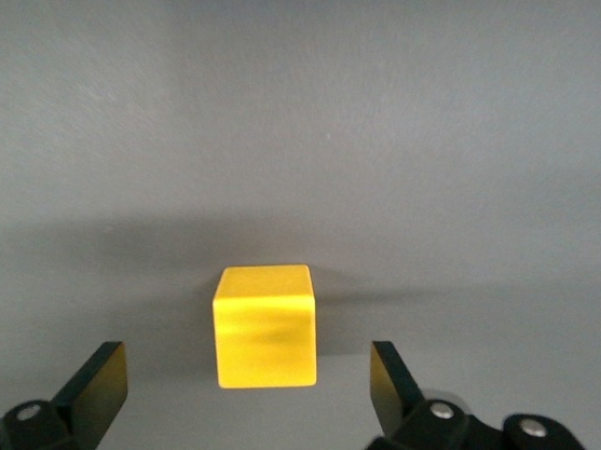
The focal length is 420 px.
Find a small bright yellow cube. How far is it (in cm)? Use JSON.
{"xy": [262, 304], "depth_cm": 20.6}
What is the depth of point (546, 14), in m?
0.226
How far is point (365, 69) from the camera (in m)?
0.232
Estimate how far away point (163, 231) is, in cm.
25.0
